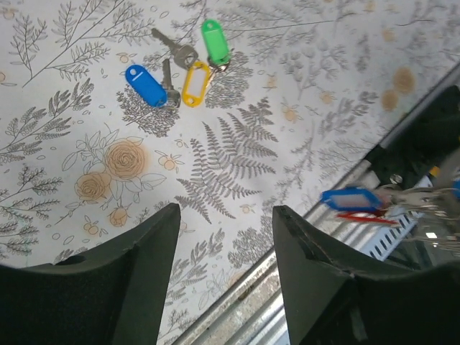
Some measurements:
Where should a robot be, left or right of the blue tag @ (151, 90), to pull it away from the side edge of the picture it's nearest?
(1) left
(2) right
2
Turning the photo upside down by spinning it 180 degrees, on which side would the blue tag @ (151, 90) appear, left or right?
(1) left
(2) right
2
